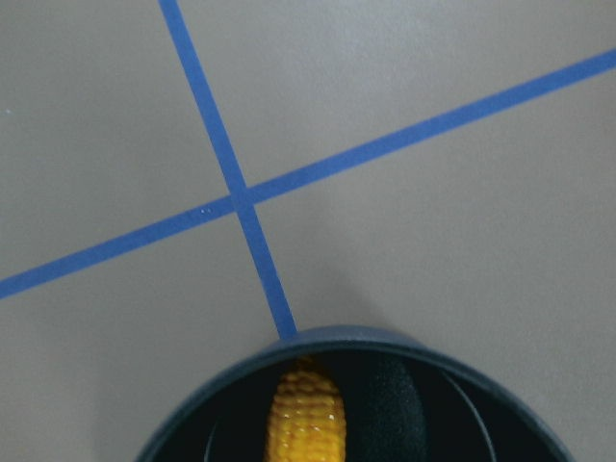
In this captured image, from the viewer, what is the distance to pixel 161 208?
0.247m

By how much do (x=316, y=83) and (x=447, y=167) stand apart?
86 millimetres

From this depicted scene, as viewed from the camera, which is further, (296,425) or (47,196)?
(47,196)

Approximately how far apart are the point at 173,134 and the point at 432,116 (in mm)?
144

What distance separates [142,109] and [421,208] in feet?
0.542

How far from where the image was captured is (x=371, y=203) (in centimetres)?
23.9

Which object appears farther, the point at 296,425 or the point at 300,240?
the point at 300,240

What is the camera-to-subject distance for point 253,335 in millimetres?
238

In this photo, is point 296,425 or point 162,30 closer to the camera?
point 296,425

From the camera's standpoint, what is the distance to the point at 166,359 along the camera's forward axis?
240mm

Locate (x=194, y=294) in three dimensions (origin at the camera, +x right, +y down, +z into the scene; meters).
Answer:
(-0.062, 0.035, 0.242)

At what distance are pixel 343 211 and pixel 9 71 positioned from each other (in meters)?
0.213

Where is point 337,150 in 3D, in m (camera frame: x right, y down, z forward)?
(0.016, -0.043, 0.243)

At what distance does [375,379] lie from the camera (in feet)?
0.735

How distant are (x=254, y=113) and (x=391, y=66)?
8.0cm

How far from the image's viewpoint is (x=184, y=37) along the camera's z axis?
0.835 ft

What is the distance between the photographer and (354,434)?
22.3 centimetres

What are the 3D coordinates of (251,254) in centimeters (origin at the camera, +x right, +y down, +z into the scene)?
(-3.1, 1.4, 24.2)

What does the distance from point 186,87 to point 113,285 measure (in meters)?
0.118

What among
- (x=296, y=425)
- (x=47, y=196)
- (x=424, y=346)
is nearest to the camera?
(x=296, y=425)

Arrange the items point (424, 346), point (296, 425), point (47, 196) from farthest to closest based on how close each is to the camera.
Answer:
point (47, 196), point (424, 346), point (296, 425)

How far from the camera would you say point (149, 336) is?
0.241 m

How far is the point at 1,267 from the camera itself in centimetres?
25.0
